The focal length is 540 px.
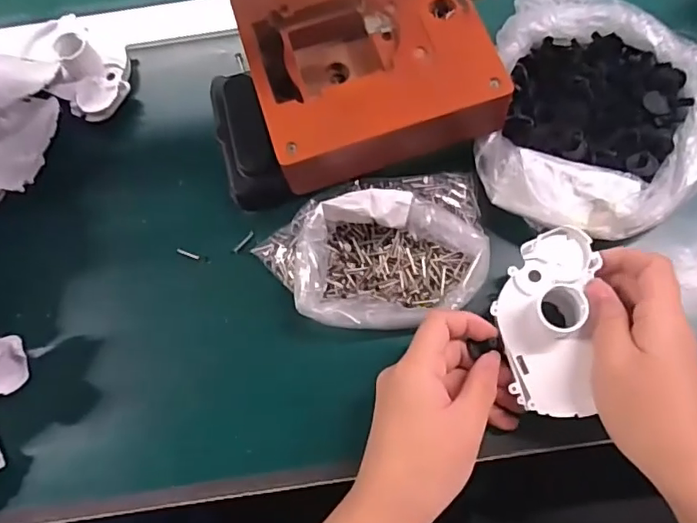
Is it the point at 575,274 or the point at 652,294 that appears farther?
the point at 575,274

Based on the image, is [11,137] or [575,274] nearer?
[575,274]

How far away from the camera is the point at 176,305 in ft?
1.248

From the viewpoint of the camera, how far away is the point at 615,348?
0.896 ft

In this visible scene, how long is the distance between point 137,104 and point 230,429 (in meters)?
0.266

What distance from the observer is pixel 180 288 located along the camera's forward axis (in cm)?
38.3

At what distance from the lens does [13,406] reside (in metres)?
0.370

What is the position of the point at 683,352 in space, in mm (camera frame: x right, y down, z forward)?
(170, 46, 266)

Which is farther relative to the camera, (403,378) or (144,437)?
(144,437)

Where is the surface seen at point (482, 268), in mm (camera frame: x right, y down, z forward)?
(86, 4, 342)

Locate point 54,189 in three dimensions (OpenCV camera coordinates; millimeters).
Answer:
(-209, -52, 403)

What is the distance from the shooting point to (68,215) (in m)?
0.401

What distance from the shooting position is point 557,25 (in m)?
0.378

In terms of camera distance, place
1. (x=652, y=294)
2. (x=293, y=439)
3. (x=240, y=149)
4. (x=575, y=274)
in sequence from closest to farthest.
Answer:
(x=652, y=294), (x=575, y=274), (x=293, y=439), (x=240, y=149)

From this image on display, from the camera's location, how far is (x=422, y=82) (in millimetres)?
331

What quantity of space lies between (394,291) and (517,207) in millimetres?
97

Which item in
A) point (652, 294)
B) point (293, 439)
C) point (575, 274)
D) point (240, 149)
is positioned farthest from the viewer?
point (240, 149)

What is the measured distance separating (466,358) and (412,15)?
21.8cm

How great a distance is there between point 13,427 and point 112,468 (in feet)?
0.233

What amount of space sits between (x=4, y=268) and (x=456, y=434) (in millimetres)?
321

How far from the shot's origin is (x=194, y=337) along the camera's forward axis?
0.375 m

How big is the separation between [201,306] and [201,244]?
0.143 feet

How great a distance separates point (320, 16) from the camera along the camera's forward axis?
14.33 inches
